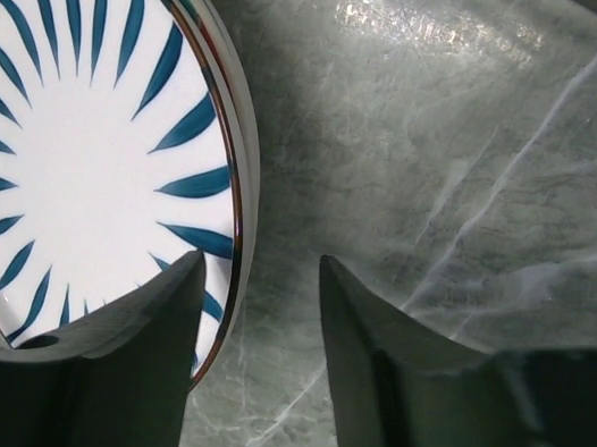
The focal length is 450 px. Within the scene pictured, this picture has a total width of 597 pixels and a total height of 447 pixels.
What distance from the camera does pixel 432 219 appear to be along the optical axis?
0.161 meters

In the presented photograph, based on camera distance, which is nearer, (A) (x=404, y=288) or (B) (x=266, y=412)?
(A) (x=404, y=288)

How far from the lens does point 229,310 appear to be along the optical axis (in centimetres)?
16.3

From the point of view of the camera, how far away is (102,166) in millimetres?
203

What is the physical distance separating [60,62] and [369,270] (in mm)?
166

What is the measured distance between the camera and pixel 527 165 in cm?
14.3

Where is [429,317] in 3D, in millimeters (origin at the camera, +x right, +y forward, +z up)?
(49, 171, -35)

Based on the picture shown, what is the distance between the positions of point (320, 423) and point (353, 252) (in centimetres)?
8.7

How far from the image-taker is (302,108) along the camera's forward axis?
173mm

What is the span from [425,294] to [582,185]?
2.49 inches

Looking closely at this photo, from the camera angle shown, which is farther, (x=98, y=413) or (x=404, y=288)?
(x=404, y=288)

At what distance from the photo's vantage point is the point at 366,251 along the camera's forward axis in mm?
176

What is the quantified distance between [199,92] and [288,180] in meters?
0.050

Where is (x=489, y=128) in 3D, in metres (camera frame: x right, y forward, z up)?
(0.062, 0.145, 0.031)

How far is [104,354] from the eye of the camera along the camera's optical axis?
68 mm

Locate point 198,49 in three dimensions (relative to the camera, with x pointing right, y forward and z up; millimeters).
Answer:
(-33, 141, 57)

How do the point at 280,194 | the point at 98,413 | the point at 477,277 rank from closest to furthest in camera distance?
the point at 98,413 < the point at 477,277 < the point at 280,194

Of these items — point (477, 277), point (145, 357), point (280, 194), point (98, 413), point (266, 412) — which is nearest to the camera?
point (98, 413)

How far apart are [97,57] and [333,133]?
107 mm

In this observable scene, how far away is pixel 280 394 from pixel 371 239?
0.093m

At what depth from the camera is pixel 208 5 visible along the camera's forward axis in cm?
15.3

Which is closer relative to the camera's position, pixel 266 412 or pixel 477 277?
pixel 477 277

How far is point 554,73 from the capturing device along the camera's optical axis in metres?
0.134
